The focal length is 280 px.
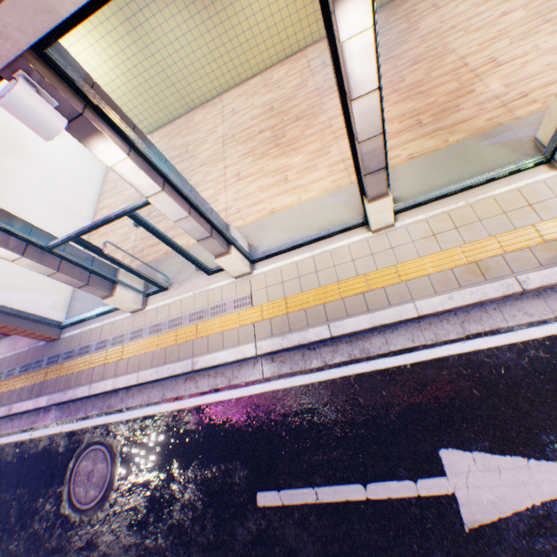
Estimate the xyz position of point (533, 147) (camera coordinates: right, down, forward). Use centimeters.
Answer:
(428, -220, 467)

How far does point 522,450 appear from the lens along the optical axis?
11.0 ft

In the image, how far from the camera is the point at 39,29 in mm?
2232

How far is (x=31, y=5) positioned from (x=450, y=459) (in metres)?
6.17

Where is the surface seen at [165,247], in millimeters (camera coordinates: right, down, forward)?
(-2972, -815, 7344)

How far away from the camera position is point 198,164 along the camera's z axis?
27.6 ft

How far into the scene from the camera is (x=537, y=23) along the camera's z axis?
18.9 feet

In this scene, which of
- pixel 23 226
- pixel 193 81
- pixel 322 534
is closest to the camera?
pixel 322 534

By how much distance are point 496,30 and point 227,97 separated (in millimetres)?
7401

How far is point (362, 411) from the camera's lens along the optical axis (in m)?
4.19

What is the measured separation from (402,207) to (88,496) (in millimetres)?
8056

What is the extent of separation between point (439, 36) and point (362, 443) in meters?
9.04

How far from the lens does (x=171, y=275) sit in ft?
22.3

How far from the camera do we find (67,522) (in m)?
5.29

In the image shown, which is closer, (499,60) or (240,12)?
(499,60)

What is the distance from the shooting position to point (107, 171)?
35.1ft

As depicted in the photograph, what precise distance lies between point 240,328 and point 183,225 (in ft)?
7.17

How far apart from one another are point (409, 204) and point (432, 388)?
10.1 ft

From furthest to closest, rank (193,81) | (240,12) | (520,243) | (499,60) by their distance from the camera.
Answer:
1. (193,81)
2. (240,12)
3. (499,60)
4. (520,243)

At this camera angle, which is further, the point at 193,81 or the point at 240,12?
the point at 193,81

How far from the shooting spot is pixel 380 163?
384cm

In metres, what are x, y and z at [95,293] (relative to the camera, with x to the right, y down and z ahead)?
(-3.84, 0.32, 5.84)

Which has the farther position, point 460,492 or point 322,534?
point 322,534
